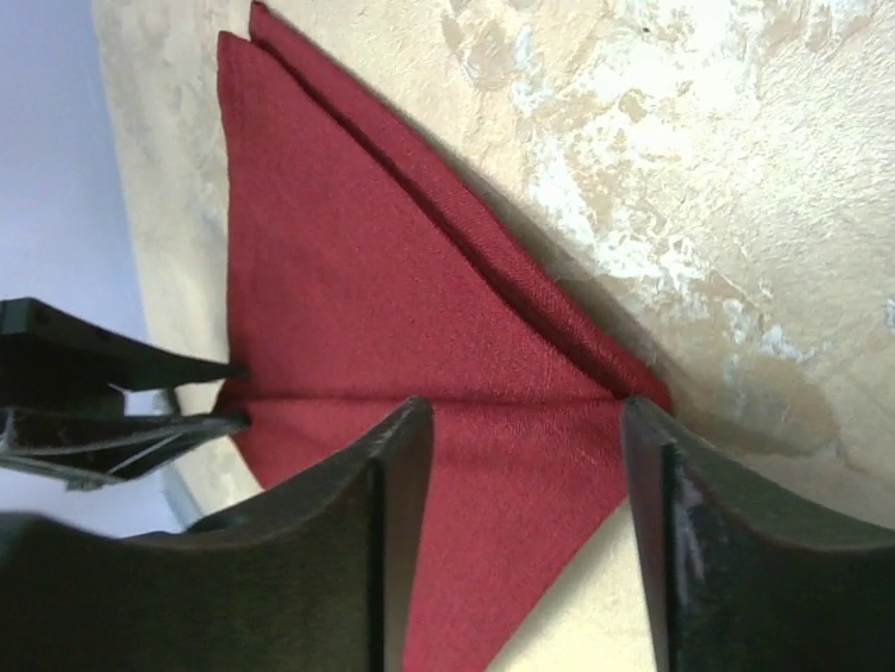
Input: how much further does the gripper need to advance to be level with the dark red napkin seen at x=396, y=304
Output: About 7.4 cm along the axis.
Input: Give the horizontal offset in the image from the fingertips to the dark red napkin.
Output: Estimate: 5.0 cm left.
